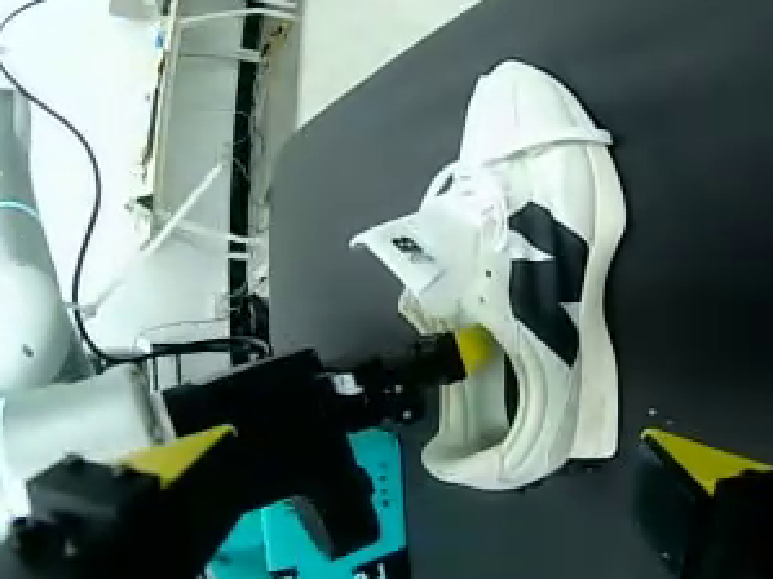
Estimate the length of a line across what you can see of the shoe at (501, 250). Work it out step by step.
True size: about 22.9 cm
Endpoints: (463, 134), (569, 458)
Size in pixels = sqrt((569 - 463)^2 + (458 - 134)^2) = 341 px
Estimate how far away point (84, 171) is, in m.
2.760
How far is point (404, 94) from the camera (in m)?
0.565
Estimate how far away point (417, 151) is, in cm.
54.2
